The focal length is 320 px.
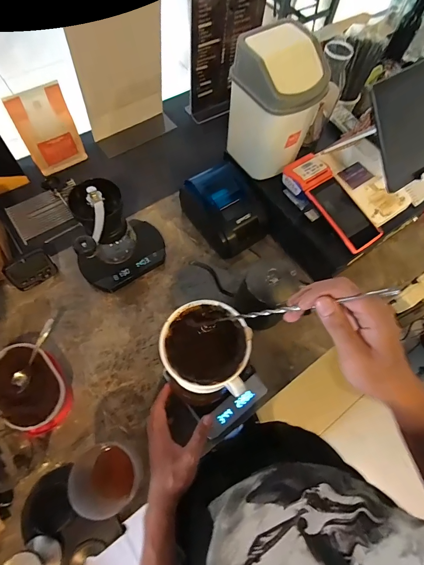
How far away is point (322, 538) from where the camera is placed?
27.0cm

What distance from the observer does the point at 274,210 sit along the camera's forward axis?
0.652m

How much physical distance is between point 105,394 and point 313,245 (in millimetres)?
482

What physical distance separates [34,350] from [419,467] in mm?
575

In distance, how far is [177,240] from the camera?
70.9 cm

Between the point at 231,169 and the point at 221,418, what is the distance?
1.607ft

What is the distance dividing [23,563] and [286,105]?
28.82 inches

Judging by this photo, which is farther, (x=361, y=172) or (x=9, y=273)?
(x=361, y=172)

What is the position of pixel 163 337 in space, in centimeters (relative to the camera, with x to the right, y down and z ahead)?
(-6.3, 7.1, 40.8)

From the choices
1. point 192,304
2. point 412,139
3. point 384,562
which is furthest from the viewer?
point 412,139

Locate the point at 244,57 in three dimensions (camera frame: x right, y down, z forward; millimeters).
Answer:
(50, -353, 494)

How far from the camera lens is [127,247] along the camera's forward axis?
65.4 cm

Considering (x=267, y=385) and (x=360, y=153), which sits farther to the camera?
(x=360, y=153)

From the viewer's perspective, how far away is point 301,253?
65.0 centimetres

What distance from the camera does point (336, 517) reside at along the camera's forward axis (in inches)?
11.51

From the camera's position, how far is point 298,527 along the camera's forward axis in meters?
0.283

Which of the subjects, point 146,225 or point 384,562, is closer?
point 384,562

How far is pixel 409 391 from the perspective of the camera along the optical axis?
11.73 inches

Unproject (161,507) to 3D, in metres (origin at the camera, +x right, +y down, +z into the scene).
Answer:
(-0.068, 0.303, 0.424)

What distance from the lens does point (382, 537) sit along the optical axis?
0.789 feet

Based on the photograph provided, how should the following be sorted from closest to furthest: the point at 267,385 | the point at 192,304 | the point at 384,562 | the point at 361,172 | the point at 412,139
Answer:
1. the point at 384,562
2. the point at 192,304
3. the point at 412,139
4. the point at 267,385
5. the point at 361,172

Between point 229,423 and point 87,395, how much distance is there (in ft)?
0.844

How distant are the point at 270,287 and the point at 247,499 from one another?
0.294m
